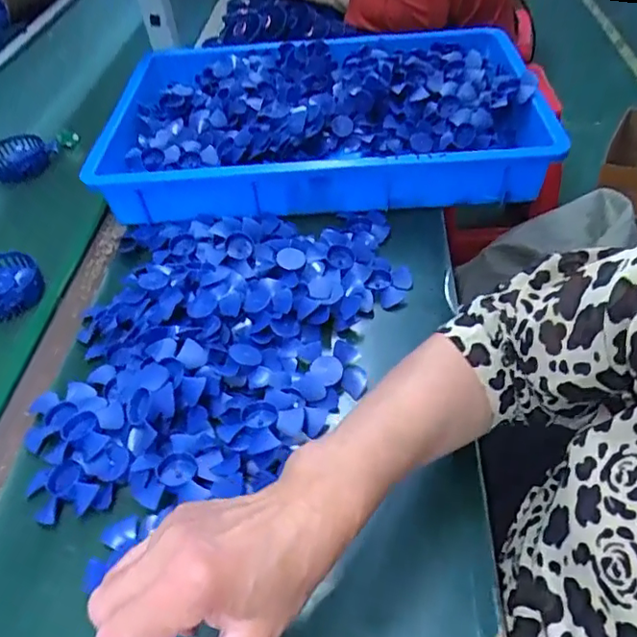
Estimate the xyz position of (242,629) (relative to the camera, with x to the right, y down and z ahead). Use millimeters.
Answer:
(-35, 143, 250)

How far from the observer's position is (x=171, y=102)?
79.9cm

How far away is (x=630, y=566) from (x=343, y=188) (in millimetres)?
494

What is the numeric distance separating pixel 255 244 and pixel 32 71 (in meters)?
0.75

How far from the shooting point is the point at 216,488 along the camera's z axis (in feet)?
1.42

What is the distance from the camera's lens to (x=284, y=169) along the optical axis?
62.7 centimetres

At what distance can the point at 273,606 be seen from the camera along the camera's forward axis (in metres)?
0.25

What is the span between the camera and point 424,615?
383mm

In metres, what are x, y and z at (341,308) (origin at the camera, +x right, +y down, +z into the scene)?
(0.024, -0.010, 0.567)

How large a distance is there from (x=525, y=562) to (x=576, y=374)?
0.623 feet

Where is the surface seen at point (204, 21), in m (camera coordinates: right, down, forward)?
(-0.227, -0.588, 1.104)

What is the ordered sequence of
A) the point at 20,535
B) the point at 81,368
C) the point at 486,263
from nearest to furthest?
the point at 20,535 → the point at 81,368 → the point at 486,263

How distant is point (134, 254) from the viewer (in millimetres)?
651

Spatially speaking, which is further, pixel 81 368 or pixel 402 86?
pixel 402 86

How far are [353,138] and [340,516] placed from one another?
2.035 feet

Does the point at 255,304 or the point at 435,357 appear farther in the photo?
the point at 255,304

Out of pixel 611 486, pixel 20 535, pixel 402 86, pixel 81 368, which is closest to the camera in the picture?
pixel 611 486

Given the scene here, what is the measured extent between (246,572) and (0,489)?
1.058 feet

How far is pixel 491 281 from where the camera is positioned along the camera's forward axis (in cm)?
101.4

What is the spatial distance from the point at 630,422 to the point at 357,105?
0.63 meters

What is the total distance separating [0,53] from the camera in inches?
44.25

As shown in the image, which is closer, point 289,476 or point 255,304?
point 289,476

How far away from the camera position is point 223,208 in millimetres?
681
